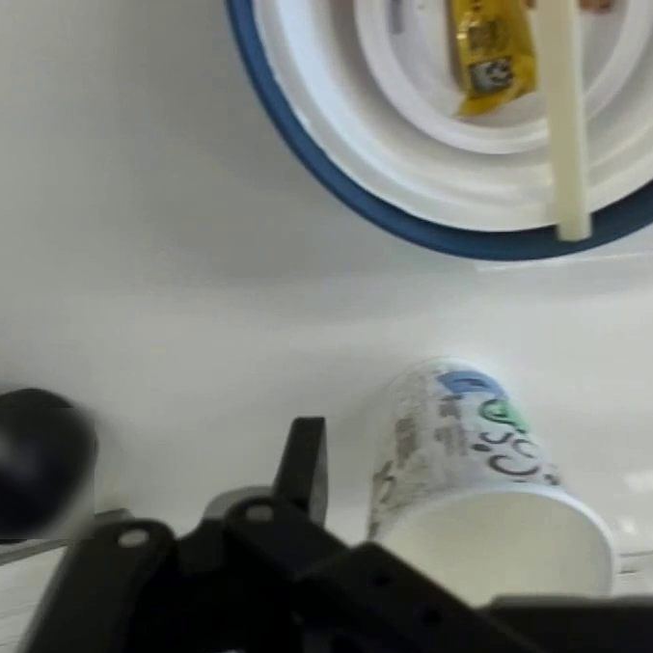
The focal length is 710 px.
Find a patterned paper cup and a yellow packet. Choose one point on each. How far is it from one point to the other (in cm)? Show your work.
Patterned paper cup: at (478, 517), depth ≈ 22.5 cm
Yellow packet: at (495, 51), depth ≈ 22.9 cm
Offset in the image plane ≈ 15.0 cm
Depth offset = 22.9 − 22.5 = 0.4 cm
Straight-line distance = √(offset in the image plane² + depth offset²) = √(15.0² + 0.4²) = 15.0 cm
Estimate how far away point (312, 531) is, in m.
0.11
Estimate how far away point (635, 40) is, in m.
0.22
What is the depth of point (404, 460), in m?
0.26
